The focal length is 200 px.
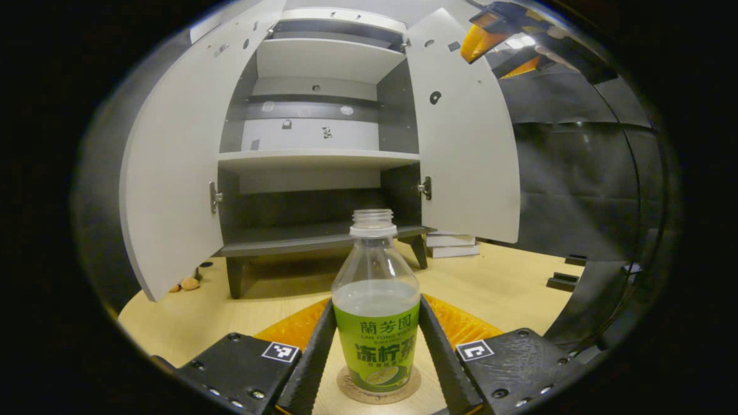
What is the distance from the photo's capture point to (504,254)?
1.832 feet

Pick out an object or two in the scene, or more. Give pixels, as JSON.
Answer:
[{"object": "coaster", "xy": [380, 398]}]

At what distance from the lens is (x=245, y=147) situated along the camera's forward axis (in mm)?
503

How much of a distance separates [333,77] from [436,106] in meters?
0.46

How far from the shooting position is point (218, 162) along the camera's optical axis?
0.29 m

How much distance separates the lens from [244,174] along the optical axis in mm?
489

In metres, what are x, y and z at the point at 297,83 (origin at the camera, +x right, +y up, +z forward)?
(-0.260, 0.501, 0.544)

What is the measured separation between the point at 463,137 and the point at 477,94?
0.11m

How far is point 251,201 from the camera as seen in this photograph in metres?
0.53

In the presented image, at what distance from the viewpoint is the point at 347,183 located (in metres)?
0.65

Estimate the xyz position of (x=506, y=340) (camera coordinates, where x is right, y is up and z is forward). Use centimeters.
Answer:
(6.3, -7.0, 5.5)

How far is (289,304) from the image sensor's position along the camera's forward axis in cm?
36.0

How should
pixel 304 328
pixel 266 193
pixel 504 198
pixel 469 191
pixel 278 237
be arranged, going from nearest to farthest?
1. pixel 304 328
2. pixel 504 198
3. pixel 469 191
4. pixel 278 237
5. pixel 266 193

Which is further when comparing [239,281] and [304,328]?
[239,281]

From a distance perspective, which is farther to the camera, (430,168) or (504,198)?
(430,168)

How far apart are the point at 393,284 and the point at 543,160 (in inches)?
44.39

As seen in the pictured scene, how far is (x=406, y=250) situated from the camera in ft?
2.12

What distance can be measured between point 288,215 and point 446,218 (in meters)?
0.45
